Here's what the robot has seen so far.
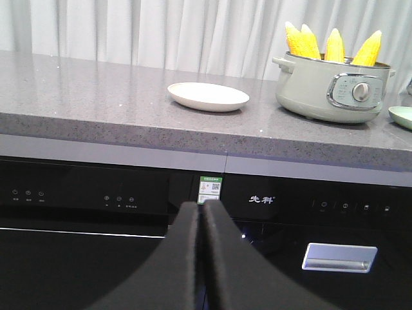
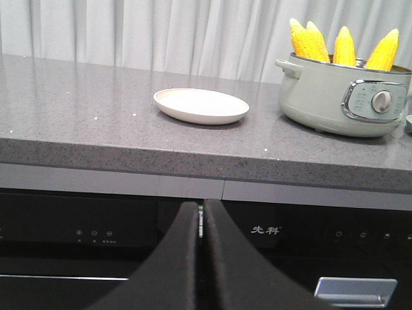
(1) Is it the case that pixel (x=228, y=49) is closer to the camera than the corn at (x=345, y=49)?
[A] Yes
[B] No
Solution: [B]
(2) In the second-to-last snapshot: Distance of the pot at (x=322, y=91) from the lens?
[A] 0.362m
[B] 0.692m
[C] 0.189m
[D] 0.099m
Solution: [B]
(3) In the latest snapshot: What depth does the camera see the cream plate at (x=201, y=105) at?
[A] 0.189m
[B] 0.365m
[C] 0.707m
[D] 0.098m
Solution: [C]
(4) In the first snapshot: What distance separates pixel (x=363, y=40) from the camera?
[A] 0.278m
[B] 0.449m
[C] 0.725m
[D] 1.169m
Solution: [D]
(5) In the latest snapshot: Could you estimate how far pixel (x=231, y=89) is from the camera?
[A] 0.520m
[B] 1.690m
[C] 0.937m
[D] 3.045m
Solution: [C]
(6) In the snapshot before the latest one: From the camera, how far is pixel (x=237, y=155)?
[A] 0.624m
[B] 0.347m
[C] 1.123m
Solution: [A]
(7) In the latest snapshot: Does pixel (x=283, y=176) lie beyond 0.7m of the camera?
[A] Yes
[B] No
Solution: [B]
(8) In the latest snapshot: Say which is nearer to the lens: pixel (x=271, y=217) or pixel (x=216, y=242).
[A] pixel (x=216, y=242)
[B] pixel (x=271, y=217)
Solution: [A]
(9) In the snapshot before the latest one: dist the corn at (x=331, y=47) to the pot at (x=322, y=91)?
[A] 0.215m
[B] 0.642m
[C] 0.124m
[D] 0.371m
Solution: [A]
